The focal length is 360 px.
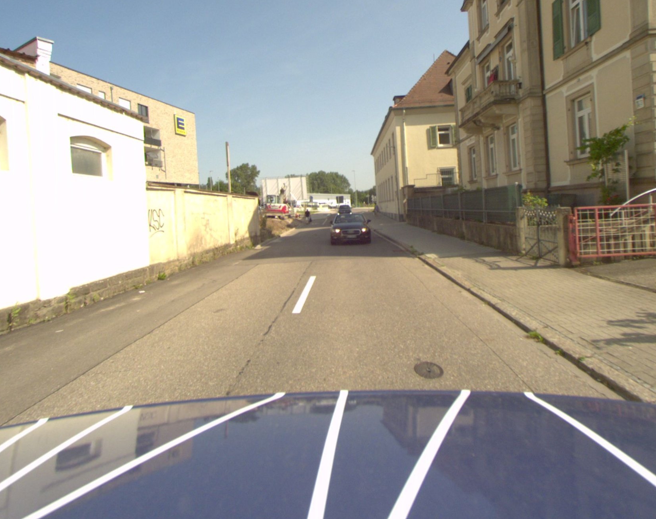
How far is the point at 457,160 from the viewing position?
28.0 meters

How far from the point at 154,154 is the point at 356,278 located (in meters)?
51.5

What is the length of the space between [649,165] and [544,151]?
4786 millimetres

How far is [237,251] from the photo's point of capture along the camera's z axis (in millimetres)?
15718

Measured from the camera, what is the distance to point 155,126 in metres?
51.4

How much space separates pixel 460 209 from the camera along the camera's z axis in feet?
45.1

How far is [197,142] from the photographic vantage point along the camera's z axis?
60.3m

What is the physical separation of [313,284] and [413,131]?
23578 mm

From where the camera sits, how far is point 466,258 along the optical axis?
994 centimetres

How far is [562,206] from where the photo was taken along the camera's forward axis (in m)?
11.5

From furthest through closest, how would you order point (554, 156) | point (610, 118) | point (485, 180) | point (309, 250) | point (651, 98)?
point (485, 180)
point (309, 250)
point (554, 156)
point (610, 118)
point (651, 98)

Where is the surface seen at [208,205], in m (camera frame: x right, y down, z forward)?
(-4.20, -1.96, 12.83)

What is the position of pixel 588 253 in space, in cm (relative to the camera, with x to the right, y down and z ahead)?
(519, -12, 695)

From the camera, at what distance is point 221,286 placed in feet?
29.3

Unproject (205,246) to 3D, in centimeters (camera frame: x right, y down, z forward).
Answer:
(-414, -49, 1254)

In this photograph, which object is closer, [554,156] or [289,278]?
[289,278]

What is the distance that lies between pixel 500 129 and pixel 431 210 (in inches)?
201

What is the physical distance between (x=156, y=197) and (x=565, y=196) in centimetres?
1247

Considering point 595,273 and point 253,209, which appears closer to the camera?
point 595,273

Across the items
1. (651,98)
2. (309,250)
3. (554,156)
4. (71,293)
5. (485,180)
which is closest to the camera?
(71,293)

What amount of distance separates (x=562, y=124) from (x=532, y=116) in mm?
1321

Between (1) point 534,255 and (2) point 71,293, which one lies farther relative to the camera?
(1) point 534,255

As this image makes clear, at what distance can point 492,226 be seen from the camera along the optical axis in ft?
34.9
